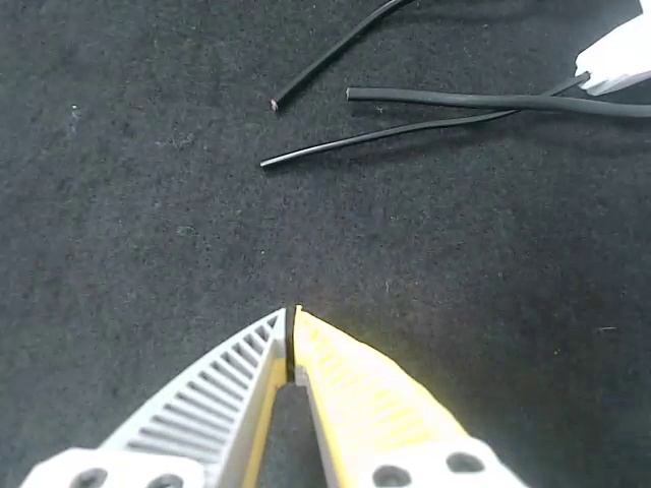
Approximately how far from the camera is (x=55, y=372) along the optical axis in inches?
5.91

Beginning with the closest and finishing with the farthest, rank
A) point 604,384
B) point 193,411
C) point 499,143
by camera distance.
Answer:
point 193,411
point 604,384
point 499,143

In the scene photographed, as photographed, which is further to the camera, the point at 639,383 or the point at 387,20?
the point at 387,20

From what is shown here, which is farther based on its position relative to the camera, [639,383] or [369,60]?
[369,60]

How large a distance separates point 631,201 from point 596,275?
3.4 centimetres

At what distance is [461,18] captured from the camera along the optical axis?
0.20m

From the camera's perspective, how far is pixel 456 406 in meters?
0.15

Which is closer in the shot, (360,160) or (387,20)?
(360,160)

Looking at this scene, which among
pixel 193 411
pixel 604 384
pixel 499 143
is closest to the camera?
pixel 193 411

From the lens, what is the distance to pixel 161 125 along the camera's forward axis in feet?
0.59

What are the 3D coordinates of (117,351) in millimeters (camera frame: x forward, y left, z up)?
(153, 65, -37)

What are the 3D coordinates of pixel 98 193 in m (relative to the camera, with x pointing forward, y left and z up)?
(0.170, 0.079, 0.017)

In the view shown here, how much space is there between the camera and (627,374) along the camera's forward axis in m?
0.15

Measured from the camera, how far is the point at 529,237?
169mm

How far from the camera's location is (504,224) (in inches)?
6.71

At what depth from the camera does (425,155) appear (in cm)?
17.9

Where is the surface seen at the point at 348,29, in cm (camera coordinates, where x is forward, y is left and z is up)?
(19.6, -1.4, 8.9)

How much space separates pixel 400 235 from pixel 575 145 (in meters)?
0.08

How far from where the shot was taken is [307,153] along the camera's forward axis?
175mm

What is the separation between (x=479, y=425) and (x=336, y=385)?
75 millimetres

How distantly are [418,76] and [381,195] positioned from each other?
0.06 metres

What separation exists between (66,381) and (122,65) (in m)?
0.12

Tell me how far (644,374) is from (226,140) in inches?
6.63
